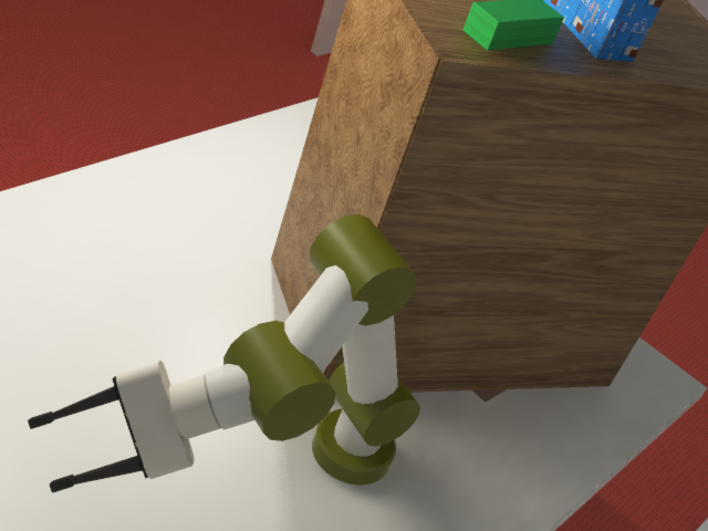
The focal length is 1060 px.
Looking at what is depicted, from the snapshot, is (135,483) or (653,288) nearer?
(135,483)

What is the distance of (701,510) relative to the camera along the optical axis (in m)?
2.537

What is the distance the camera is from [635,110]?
4.402 feet

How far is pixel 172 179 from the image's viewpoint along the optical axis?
184.8cm

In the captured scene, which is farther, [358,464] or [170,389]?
[358,464]

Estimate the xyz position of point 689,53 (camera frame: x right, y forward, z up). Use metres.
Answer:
(0.454, 1.429, 0.286)

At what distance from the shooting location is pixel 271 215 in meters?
1.848

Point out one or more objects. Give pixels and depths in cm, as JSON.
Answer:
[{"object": "box", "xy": [512, 23], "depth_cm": 125.3}]

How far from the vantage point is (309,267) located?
1.584 meters

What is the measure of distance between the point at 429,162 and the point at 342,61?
0.260m

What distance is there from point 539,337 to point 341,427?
1.194 ft

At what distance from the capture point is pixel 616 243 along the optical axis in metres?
1.506

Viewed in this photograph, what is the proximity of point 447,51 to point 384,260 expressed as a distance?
0.872 ft

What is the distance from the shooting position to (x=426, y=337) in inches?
60.05

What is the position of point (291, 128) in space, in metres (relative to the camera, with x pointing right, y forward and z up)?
(-0.123, 2.084, 0.269)

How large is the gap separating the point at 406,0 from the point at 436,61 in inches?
5.41

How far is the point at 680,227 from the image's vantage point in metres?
1.521

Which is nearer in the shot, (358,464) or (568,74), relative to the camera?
(568,74)
